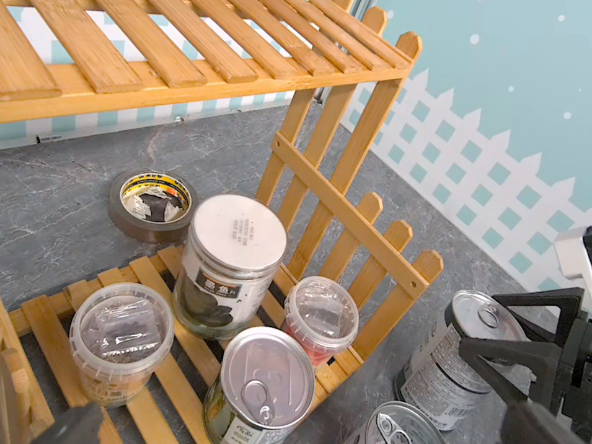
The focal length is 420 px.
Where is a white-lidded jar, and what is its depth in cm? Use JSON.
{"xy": [123, 325], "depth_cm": 30.1}
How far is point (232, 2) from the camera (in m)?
0.27
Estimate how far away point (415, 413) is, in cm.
34.1
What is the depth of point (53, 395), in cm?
32.0
